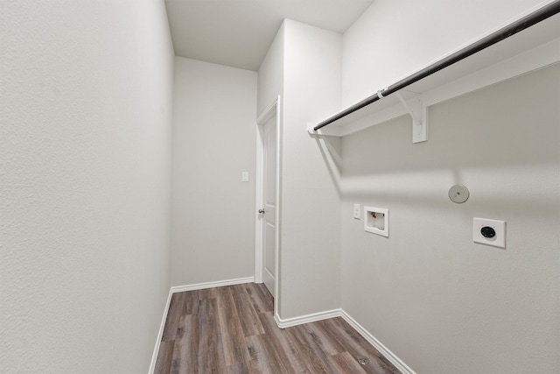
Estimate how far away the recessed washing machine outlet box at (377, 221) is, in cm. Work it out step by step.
Edge pixels: (376, 207), (376, 234)
Real span: about 19.8 cm
Span in pixels = 234 - 207 = 27 px
Focal length: about 230 px
Distance from the camera = focal length * real span / span in pixels = 230 * 19.8 / 27 = 168.7 cm
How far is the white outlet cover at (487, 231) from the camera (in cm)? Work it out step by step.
Edge pixels: (473, 233), (505, 233)
Real span: about 14.5 cm
Span in pixels = 505 - 473 = 32 px
Distance from the camera = focal length * real span / span in pixels = 230 * 14.5 / 32 = 104.2 cm
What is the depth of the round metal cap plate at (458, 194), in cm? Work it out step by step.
Edge pixels: (448, 194), (469, 194)
Real span: about 10.8 cm
Span in pixels = 469 - 448 = 21 px
Distance from the camera = focal length * real span / span in pixels = 230 * 10.8 / 21 = 118.3 cm
